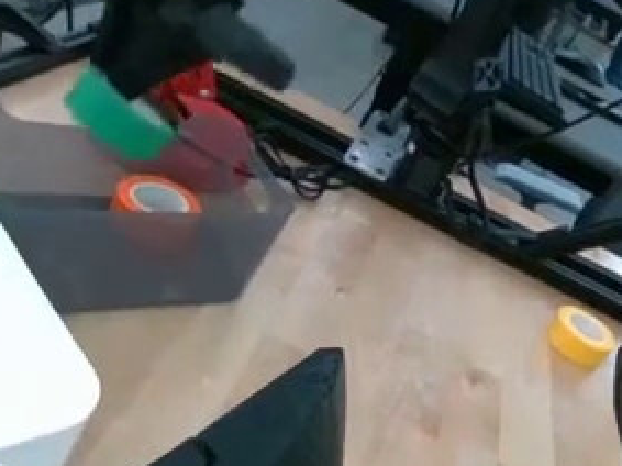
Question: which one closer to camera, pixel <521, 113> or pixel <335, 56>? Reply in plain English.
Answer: Weighing pixel <521, 113> against pixel <335, 56> for camera distance, the nearer is pixel <521, 113>.

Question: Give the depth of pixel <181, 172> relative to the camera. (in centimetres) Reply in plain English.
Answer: Seen from the camera, pixel <181, 172> lies at a depth of 60.5 cm.

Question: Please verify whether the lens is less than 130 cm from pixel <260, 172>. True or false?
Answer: True.

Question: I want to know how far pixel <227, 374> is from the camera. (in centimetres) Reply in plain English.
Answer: In camera coordinates, pixel <227, 374> has a depth of 46.4 cm.

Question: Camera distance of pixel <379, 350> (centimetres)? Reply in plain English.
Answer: The picture puts pixel <379, 350> at a depth of 54.2 cm.

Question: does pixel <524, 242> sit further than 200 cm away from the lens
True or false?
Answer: False.

